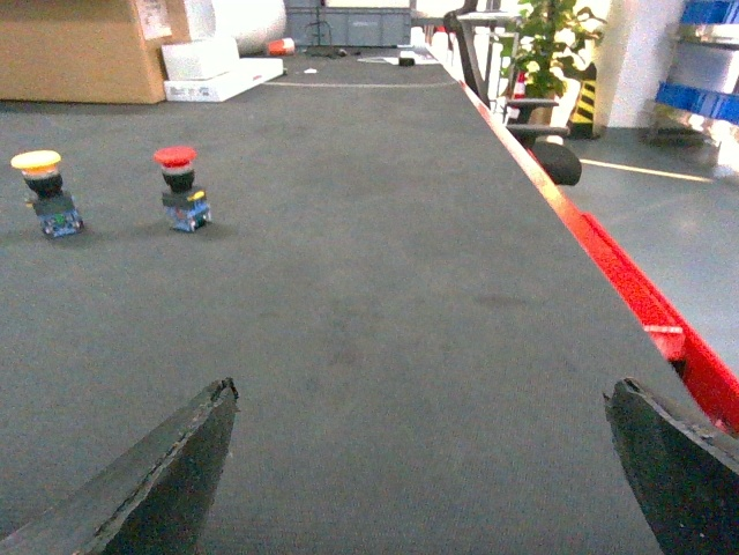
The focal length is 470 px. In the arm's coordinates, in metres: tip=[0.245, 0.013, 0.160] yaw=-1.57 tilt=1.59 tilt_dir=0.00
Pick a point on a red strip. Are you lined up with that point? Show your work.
Red strip: at (647, 305)
Where the gripper would land, going straight down: below the image
Error right in the image ~ 0.212 m
Error up in the image ~ 0.257 m
Image right, in the arm's axes = (cos(yaw), sin(yaw)) = (cos(-1.57), sin(-1.57)) = (0.001, -1.000)
Image up, in the arm's axes = (-sin(yaw), cos(yaw)) = (1.000, 0.001)
Move = error right * image right + error up * image up = 0.212 * (0.001, -1.000) + 0.257 * (1.000, 0.001) = (0.257, -0.212) m
Target = tip + move = (0.245, 0.013) + (0.257, -0.212) = (0.502, -0.199) m
Distance to move = sqrt(0.257**2 + (-0.212)**2) = 0.333 m
Lined up (within 0.02 m)? 0.333 >= 0.02, so no
